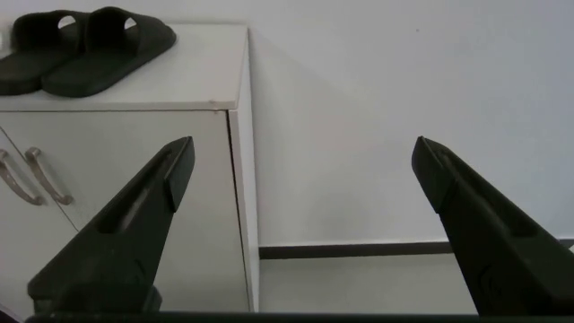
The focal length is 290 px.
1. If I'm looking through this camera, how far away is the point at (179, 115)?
The camera is 30.8 cm from the point at (179, 115).
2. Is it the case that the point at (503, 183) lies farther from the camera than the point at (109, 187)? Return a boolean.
True
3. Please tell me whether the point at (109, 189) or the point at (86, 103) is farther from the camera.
The point at (109, 189) is farther.
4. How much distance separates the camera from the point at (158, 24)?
40.9 cm.
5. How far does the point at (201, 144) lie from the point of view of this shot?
32.9 cm or so.
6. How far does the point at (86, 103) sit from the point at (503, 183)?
Roughly 90.1 cm in a straight line.
